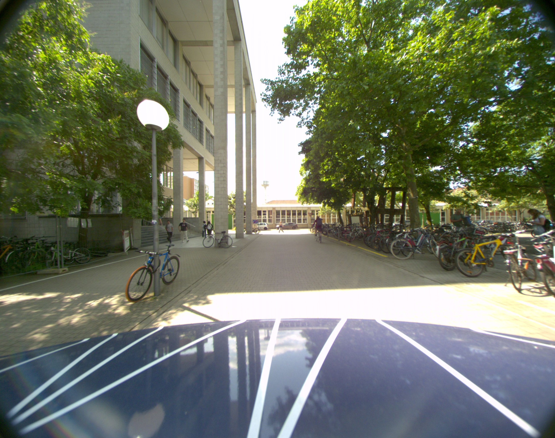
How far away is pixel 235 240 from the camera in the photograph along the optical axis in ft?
51.5

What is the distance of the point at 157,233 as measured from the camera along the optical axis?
14.3 metres

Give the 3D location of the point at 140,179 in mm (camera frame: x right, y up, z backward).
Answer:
(-6234, 1891, -8831)

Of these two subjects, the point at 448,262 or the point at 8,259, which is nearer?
the point at 448,262

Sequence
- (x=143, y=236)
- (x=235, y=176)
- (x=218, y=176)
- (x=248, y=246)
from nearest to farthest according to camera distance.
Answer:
1. (x=218, y=176)
2. (x=248, y=246)
3. (x=143, y=236)
4. (x=235, y=176)

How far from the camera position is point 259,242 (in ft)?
48.9

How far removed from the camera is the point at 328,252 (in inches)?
391

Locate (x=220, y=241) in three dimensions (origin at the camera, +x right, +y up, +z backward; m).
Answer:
(-3.36, -1.16, -11.21)

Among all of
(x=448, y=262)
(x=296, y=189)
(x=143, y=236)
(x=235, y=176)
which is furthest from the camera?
(x=296, y=189)

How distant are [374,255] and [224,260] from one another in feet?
21.7

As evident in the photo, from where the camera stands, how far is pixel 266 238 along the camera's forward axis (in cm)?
1808

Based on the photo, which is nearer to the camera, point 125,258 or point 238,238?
point 125,258

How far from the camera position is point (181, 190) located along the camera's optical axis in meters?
17.0

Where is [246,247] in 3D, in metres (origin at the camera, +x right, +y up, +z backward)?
(-2.03, -1.66, -12.25)

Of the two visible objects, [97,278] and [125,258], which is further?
[125,258]

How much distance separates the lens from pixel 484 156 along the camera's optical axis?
38.7 ft

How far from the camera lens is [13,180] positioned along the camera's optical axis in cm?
438

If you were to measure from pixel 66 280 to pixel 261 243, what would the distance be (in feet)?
32.6

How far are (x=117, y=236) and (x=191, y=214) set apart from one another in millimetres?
34881

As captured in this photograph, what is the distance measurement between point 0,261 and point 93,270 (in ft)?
7.21

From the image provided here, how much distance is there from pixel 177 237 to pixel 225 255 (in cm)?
951

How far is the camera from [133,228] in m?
11.4

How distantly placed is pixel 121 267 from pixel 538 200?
45560 mm
